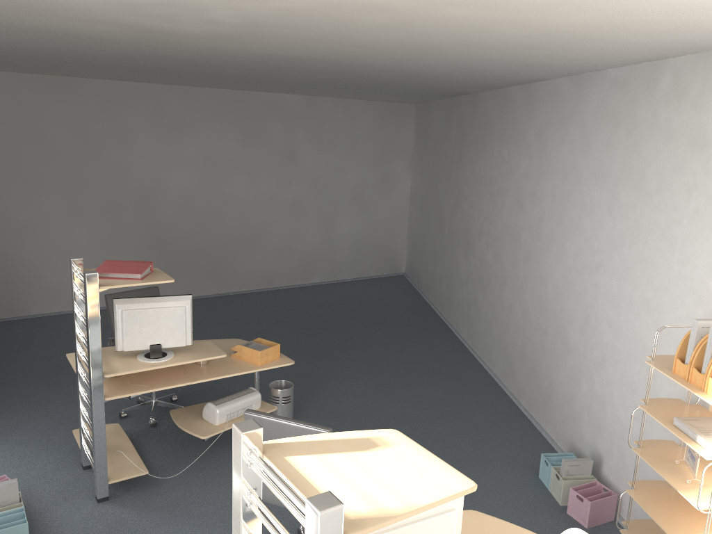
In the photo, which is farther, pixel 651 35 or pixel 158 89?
pixel 158 89

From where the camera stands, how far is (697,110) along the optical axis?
3456 millimetres

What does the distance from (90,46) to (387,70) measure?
2280 millimetres

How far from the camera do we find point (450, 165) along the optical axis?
8378 millimetres

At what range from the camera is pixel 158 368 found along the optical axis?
4.13 meters

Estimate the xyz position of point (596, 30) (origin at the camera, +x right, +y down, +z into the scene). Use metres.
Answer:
(1.13, -1.11, 2.90)

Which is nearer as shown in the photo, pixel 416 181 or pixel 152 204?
pixel 152 204

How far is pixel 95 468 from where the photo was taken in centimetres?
404

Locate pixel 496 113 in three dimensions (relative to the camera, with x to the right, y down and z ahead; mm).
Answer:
(1513, -1647, 6625)

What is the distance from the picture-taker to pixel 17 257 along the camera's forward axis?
7626 millimetres

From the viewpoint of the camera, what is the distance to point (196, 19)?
3.08 meters

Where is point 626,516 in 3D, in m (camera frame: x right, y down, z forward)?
(1.79, 1.66, 4.10)

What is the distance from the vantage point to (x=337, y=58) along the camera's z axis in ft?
14.7

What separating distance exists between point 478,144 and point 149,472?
16.3ft

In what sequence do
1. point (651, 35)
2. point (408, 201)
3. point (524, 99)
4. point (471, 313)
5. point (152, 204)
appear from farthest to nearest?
point (408, 201) > point (152, 204) > point (471, 313) > point (524, 99) > point (651, 35)

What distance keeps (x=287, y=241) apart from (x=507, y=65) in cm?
583

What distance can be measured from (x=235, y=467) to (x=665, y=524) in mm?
2324

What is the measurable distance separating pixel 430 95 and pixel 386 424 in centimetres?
461

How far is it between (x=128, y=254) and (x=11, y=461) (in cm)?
419

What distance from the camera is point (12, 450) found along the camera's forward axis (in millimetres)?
4690

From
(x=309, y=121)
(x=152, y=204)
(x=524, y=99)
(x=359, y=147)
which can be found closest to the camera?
(x=524, y=99)

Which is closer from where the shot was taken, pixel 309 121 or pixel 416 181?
pixel 309 121

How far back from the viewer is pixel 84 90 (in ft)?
25.2
